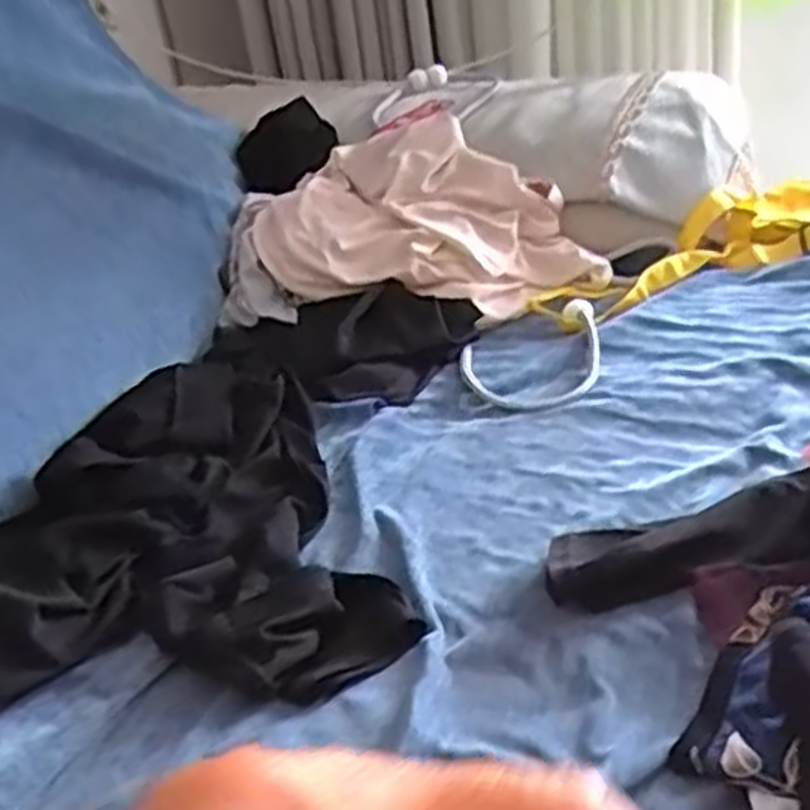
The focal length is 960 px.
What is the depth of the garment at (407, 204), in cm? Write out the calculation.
Endpoints: (285, 290), (557, 194)
True span ≈ 28.7 cm
Apparent span = sqrt((557 - 285)^2 + (290 - 194)^2) = 288 px
Distance from the camera = focal length * true span / apparent span = 960 * 28.7 / 288 = 95.7 cm
